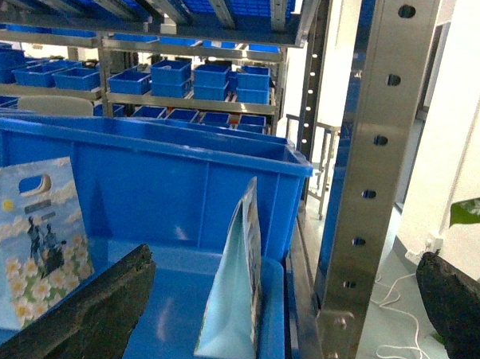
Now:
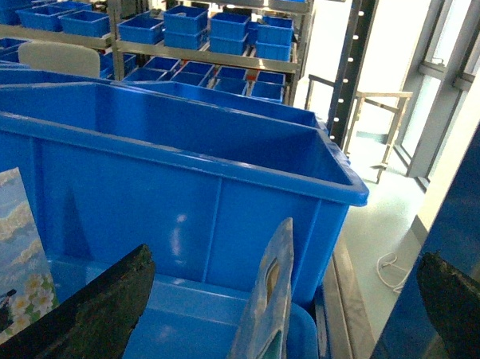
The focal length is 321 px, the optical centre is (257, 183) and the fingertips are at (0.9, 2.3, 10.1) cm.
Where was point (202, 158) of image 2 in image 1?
[194, 149]
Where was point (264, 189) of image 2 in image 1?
[239, 170]
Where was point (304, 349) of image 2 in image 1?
[274, 283]
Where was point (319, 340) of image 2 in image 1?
[286, 279]
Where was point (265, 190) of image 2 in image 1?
[241, 170]
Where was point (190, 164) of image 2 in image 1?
[185, 153]
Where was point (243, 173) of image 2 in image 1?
[224, 157]
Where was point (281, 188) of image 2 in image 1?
[251, 167]
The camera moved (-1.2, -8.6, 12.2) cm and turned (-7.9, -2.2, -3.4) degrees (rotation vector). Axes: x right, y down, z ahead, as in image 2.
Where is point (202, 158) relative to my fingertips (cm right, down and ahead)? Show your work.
Match in image 1: (194, 149)
Lens distortion: small
Without the rotation = (194, 149) rotated by (7.9, 2.2, 3.4) degrees = (209, 100)
Parallax in y = 100 − 158 = -58 px
Pixels from centre = 100 − 183 = -83 px
Depth = (focal length × move down − pixels from centre × move ahead) ÷ parallax = (321 × (-8.6) − (-83) × 12.2) ÷ (-58) = (-2760.6 − (-1012.6)) ÷ (-58) = -1748 ÷ (-58) = 30.1 cm
Right of the camera = (x − centre x) × depth ÷ focal length = (202 − 257) × 30.1 ÷ 321 = -5.2 cm
Down from the camera = (y − centre y) × depth ÷ focal length = (158 − 183) × 30.1 ÷ 321 = -2.3 cm
Offset = (right, down, depth) − fingertips = (-5.2, -2.3, 30.1) − (0.9, 2.3, 10.1) = (-6.1, -4.6, 20.0) cm
Between the fingers? no
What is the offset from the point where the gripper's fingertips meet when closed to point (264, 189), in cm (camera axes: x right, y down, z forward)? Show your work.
Match in image 1: (239, 170)
Lens distortion: small
Without the rotation = (239, 170) rotated by (7.9, 2.2, 3.4) degrees = (253, 125)
Parallax in y = 125 − 189 = -64 px
Pixels from centre = 125 − 183 = -58 px
Depth = (focal length × move down − pixels from centre × move ahead) ÷ parallax = (321 × (-8.6) − (-58) × 12.2) ÷ (-64) = (-2760.6 − (-707.6)) ÷ (-64) = -2053 ÷ (-64) = 32.1 cm
Right of the camera = (x − centre x) × depth ÷ focal length = (264 − 257) × 32.1 ÷ 321 = 0.7 cm
Down from the camera = (y − centre y) × depth ÷ focal length = (189 − 183) × 32.1 ÷ 321 = 0.6 cm
Offset = (right, down, depth) − fingertips = (0.7, 0.6, 32.1) − (0.9, 2.3, 10.1) = (-0.2, -1.7, 22.0) cm
Between the fingers? no
